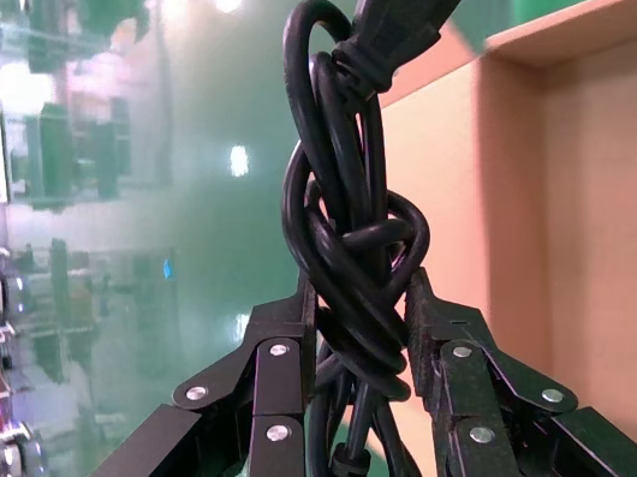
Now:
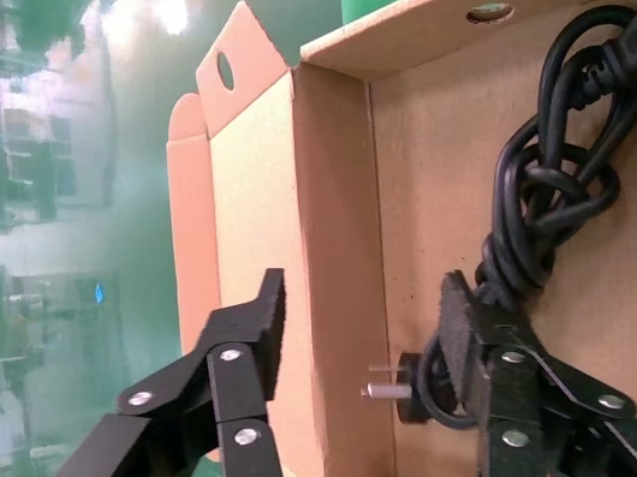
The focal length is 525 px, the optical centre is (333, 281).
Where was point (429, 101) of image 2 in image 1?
[608, 87]
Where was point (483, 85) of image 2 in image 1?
out of view
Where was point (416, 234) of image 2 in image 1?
[585, 212]
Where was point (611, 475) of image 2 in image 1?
on the gripper
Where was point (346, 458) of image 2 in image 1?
hidden
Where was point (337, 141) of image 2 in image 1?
[510, 124]
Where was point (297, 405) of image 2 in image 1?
hidden
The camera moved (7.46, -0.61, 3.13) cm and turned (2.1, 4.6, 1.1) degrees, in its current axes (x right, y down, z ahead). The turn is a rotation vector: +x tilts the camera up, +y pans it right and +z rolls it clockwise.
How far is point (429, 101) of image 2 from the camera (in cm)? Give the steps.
Same point in image 1: (608, 87)
Lens distortion: small
Corrected for the turn = (608, 87) rotated by (-2.1, -4.6, -1.1) degrees = (550, 111)
Parallax in x = 550 - 429 = 121 px
Pixels from centre = 550 - 333 = 217 px
Depth = (focal length · move right - pixels from centre · move ahead) / parallax = (525 · 7.46 - 217 · 3.13) / 121 = (3916.5 - 679.21) / 121 = 3237.29 / 121 = 26.8 cm
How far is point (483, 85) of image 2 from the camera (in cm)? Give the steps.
Same point in image 1: out of view, so can't triangulate
Depth ≈ 24.1 cm
